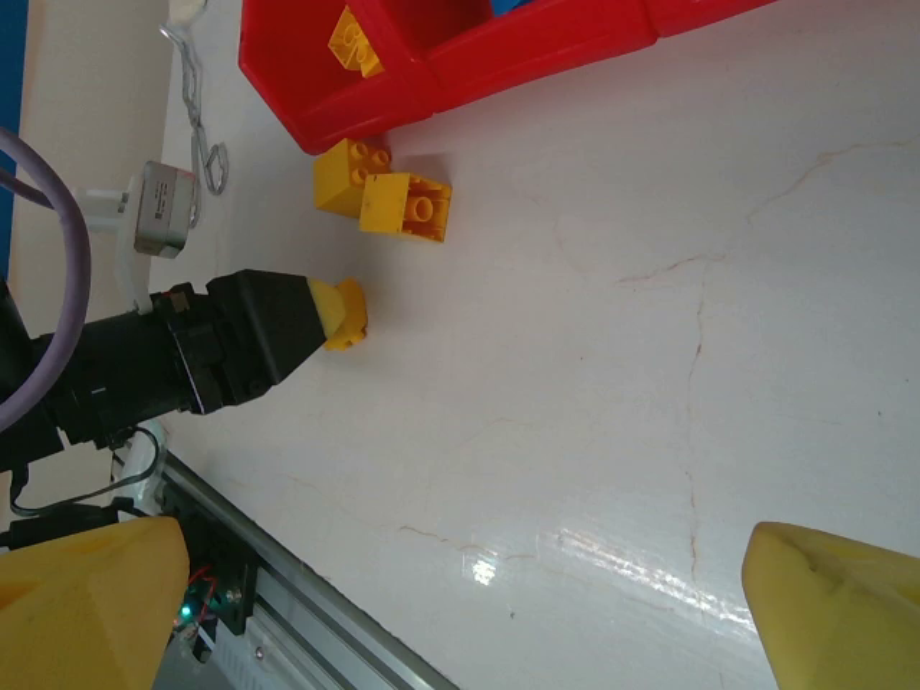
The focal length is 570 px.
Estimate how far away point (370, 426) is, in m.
0.354
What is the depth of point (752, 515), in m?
0.197
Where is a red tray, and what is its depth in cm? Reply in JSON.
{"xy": [449, 53], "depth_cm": 25.3}
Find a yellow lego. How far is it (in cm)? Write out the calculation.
Position in the image: (404, 204)
Edges: (364, 199), (448, 211)
Span in pixels = √((448 - 364)² + (211 - 199)²) = 85 px
Physical span ≈ 4.7 cm
Depth = focal length · physical span / span in pixels = 570 · 4.7 / 85 = 31.5 cm
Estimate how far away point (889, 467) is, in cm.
17.1
